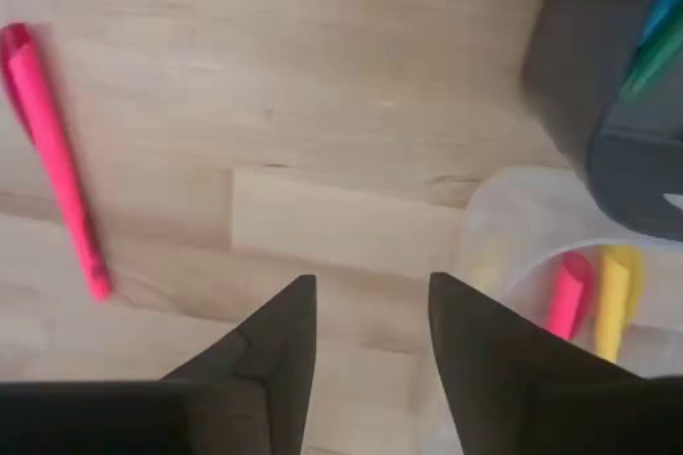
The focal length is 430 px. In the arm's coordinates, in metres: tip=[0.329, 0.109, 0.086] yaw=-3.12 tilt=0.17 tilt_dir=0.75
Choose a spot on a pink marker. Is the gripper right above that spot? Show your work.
Pink marker: pixel (16, 52)
Going straight down, the gripper lands at: (386, 161)
Error right in the picture ~ -0.154 m
Error up in the picture ~ 0.046 m
Picture right, in the arm's axes = (cos(yaw), sin(yaw)) = (cos(-3.12), sin(-3.12)) = (-1.000, -0.022)
Picture up, in the arm's axes = (-sin(yaw), cos(yaw)) = (0.022, -1.000)
Move = error right * picture right + error up * picture up = -0.154 * (-1.000, -0.022) + 0.046 * (0.022, -1.000) = (0.155, -0.043) m
Goal = tip + move = (0.329, 0.109) + (0.155, -0.043) = (0.484, 0.066) m
Distance to move = sqrt(0.155**2 + (-0.043)**2) = 0.161 m
Lined up (within 0.02 m)? 0.161 >= 0.02, so no
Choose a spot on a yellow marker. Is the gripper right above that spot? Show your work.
Yellow marker: pixel (622, 279)
Going straight down, the gripper lands at: (386, 161)
Error right in the picture ~ 0.109 m
Error up in the picture ~ -0.046 m
Picture right, in the arm's axes = (cos(yaw), sin(yaw)) = (cos(-3.12), sin(-3.12)) = (-1.000, -0.022)
Picture up, in the arm's axes = (-sin(yaw), cos(yaw)) = (0.022, -1.000)
Move = error right * picture right + error up * picture up = 0.109 * (-1.000, -0.022) + (-0.046) * (0.022, -1.000) = (-0.110, 0.044) m
Goal = tip + move = (0.329, 0.109) + (-0.110, 0.044) = (0.219, 0.153) m
Distance to move = sqrt((-0.110)**2 + 0.044**2) = 0.118 m
Lined up (within 0.02 m)? 0.118 >= 0.02, so no
